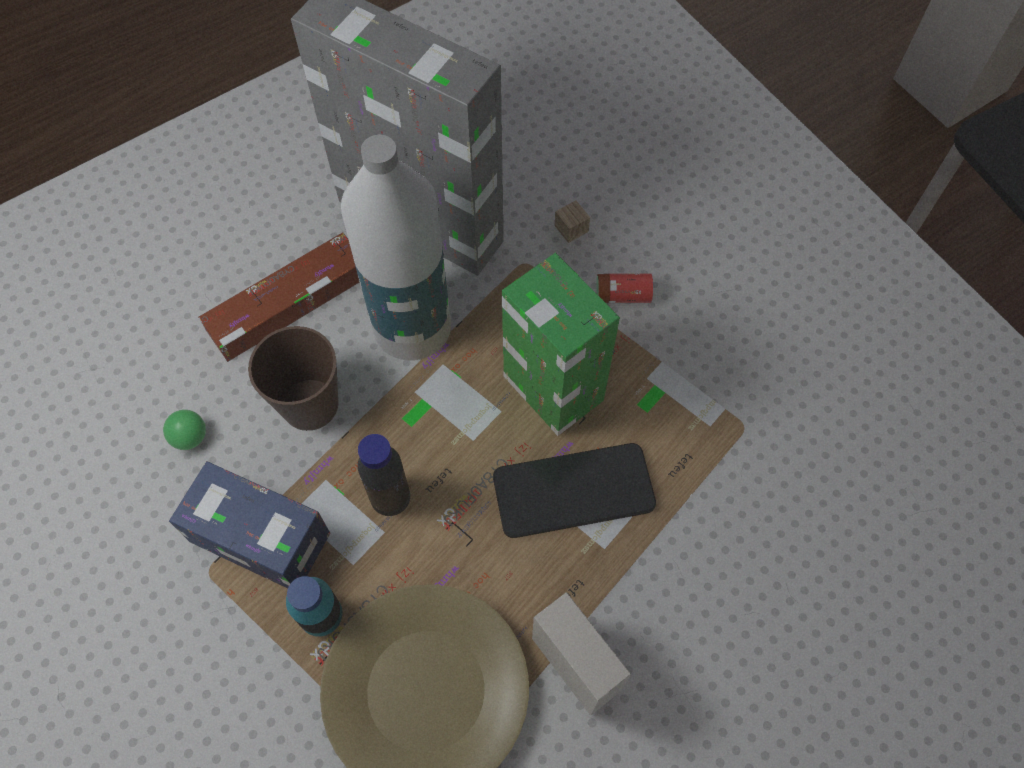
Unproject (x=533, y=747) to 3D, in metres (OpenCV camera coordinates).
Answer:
(0.020, 0.340, 0.939)

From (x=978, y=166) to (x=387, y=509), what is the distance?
1.233 meters

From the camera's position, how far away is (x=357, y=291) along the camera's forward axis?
1153 mm

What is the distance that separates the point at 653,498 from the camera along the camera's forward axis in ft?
3.394

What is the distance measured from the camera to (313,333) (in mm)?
1021

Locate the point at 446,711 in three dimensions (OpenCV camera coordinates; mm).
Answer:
(-62, 310, 948)

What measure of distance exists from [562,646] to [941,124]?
73.98 inches

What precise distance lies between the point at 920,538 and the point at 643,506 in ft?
0.933

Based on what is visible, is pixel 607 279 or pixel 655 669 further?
pixel 607 279

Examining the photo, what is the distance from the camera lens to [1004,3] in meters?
1.981

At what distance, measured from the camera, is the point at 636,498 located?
103.5cm

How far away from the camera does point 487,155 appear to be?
1001mm

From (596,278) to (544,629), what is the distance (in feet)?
1.442

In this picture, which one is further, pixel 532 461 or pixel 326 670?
pixel 532 461

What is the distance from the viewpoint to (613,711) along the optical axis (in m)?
0.953

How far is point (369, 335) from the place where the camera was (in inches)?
44.40

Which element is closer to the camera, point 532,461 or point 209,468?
point 209,468

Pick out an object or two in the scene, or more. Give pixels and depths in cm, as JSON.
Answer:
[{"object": "box", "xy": [413, 107], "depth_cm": 95.0}, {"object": "cup", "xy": [297, 376], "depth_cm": 108.8}]
